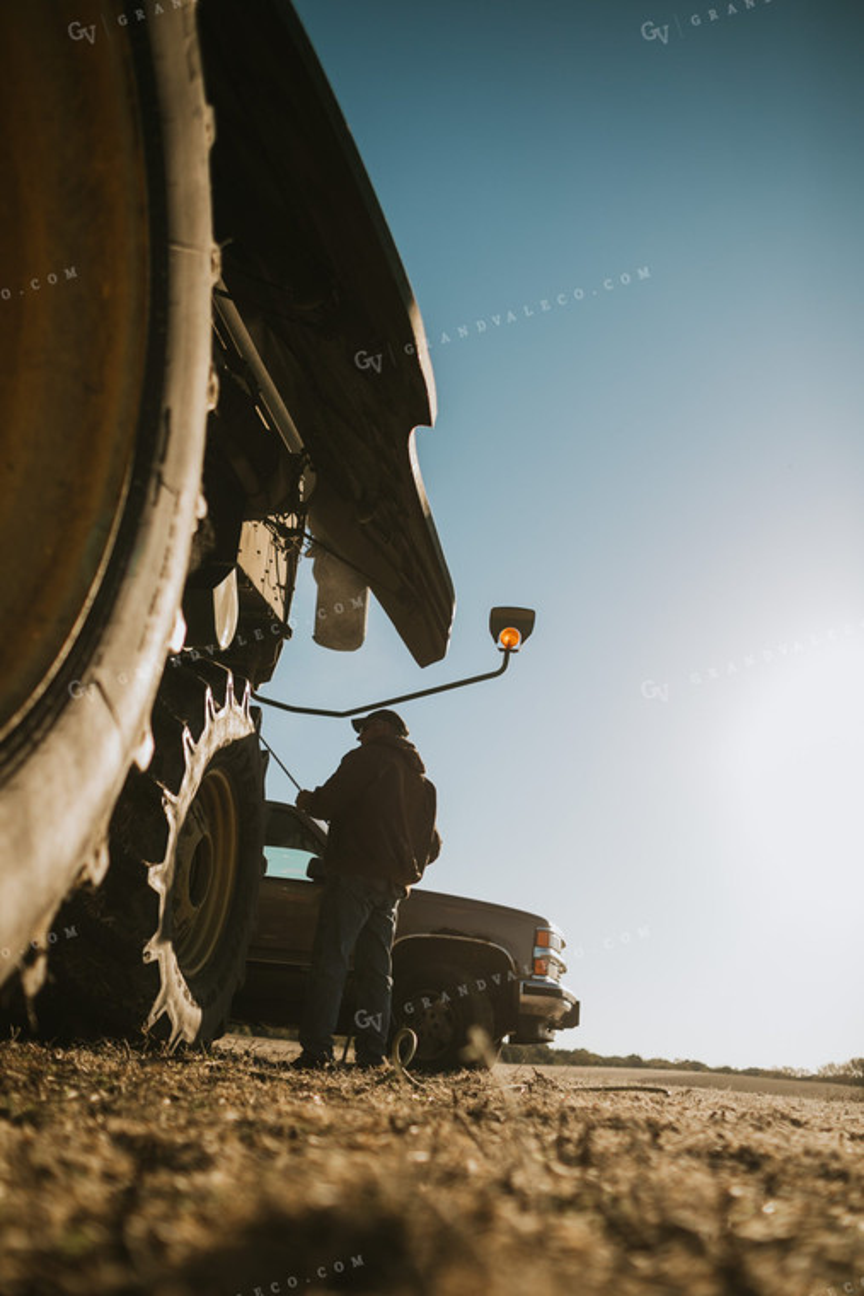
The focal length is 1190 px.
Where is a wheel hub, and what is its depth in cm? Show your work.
Position in the image: (205, 872)
Opposite edges: (191, 976), (218, 769)
Size in the image = √((218 − 191)² + (976 − 769)²) = 209 px
Actual size ≈ 77.5 cm
Depth = focal length × actual size / size in the image = 1190 × 77.5 / 209 = 441.3 cm
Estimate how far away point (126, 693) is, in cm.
251.0
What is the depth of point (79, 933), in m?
3.690
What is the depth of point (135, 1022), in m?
3.737
